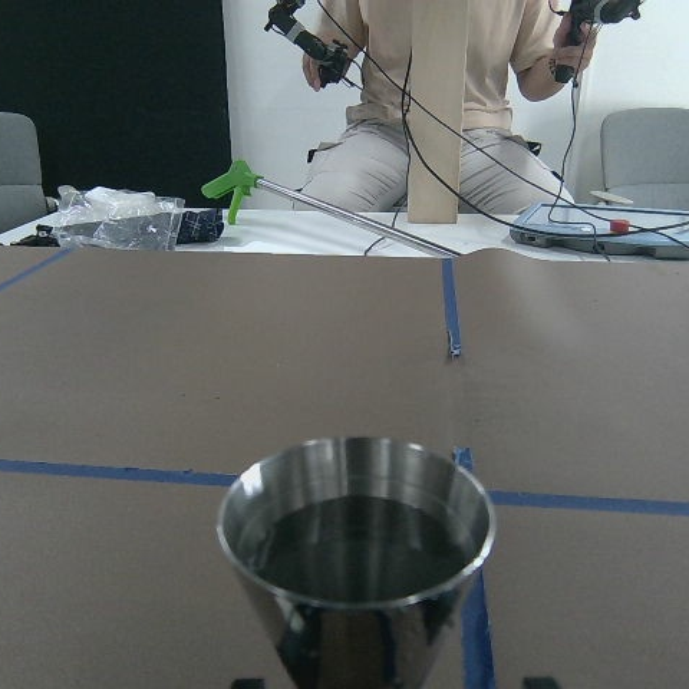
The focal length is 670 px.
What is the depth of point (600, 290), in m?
0.577
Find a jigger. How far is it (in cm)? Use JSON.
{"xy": [356, 538], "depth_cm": 13.1}
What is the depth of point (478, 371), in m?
0.436
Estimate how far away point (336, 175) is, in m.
1.481
